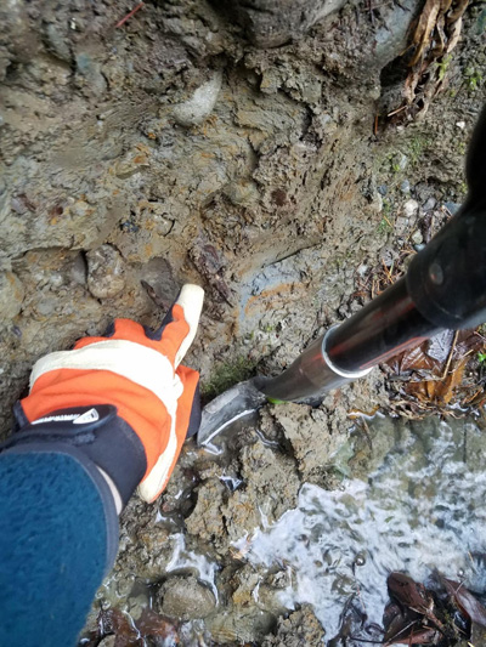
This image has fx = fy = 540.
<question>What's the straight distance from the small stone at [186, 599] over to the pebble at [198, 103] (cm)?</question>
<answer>48.7 centimetres</answer>
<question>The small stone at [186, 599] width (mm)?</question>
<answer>57 millimetres</answer>
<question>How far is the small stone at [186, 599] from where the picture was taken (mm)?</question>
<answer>556 millimetres</answer>
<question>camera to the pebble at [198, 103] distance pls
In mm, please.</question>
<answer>499 millimetres</answer>
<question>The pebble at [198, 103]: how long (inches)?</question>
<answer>2.3 inches</answer>
